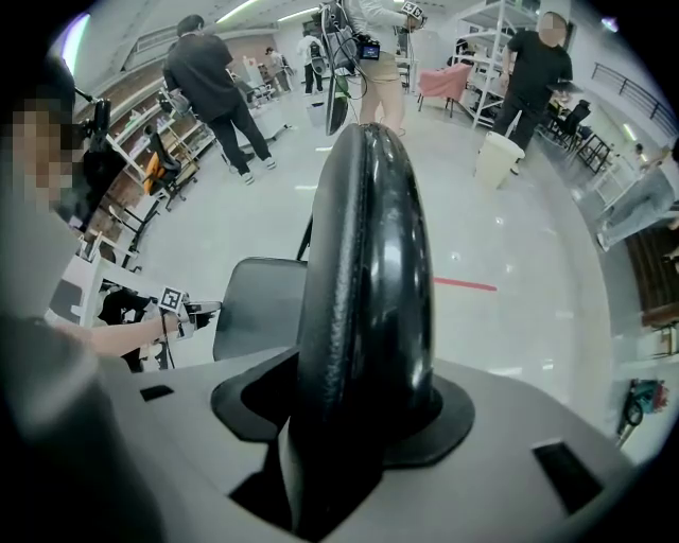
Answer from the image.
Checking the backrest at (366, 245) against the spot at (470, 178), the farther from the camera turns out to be the spot at (470, 178).
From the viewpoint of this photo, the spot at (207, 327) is 88.3 cm away.
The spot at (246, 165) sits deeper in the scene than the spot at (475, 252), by 43.0 cm.
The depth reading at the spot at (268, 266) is 47.4 cm.
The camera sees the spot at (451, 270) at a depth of 81.2 cm.
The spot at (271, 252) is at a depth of 100.9 cm.
